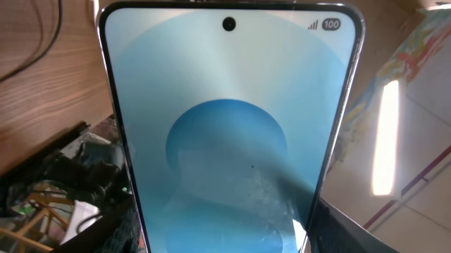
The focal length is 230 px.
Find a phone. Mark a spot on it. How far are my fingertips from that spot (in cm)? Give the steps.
Where the fingertips would meet: pixel (223, 207), depth: about 9.5 cm
Phone: pixel (230, 71), depth: about 6.7 cm
Forward = object depth - fingertip depth = 6.7 - 9.5 = -2.8 cm
Right of the fingertips: about 0.2 cm
Down from the fingertips: about -5.0 cm
Straight-line distance = sqrt(forward^2 + right^2 + down^2) = sqrt((-2.8)^2 + 0.2^2 + (-5.0)^2) = 5.7 cm
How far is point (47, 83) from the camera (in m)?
0.375
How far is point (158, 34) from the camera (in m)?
0.064
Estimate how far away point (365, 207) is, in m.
2.484
